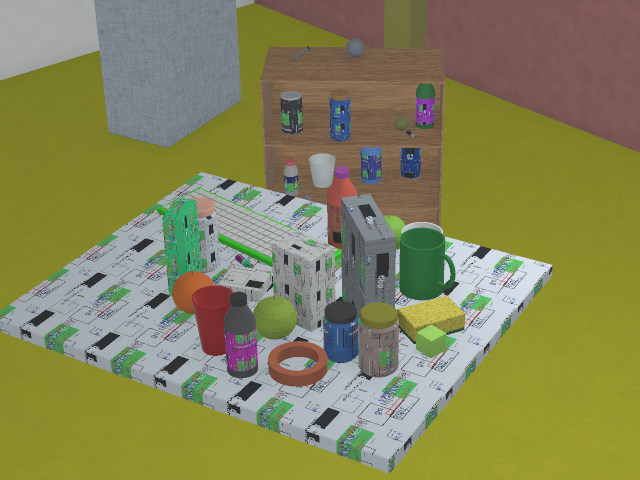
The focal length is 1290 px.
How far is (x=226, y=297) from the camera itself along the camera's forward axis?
236.0 centimetres

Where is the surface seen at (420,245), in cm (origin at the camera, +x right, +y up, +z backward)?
(19.9, -1.1, -254.6)

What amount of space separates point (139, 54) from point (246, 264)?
7.577 feet

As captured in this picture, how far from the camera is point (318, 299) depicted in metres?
2.402

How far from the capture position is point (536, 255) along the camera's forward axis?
4148mm

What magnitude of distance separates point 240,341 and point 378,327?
0.799 ft

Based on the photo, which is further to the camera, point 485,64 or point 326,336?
point 485,64

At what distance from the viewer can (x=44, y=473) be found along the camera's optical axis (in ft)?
10.703

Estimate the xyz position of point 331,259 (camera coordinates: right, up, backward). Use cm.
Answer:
(2.1, -3.6, -239.1)

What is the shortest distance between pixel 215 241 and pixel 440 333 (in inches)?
20.61

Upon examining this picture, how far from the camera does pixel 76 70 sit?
5572 mm

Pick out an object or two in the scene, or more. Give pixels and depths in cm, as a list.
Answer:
- bottle (240,338): 225.6 cm

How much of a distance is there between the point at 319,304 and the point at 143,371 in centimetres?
34.9

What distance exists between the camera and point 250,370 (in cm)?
229.7

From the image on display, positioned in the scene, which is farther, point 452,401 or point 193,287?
point 452,401

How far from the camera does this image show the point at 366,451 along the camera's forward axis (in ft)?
6.948

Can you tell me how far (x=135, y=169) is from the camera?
4.736 metres
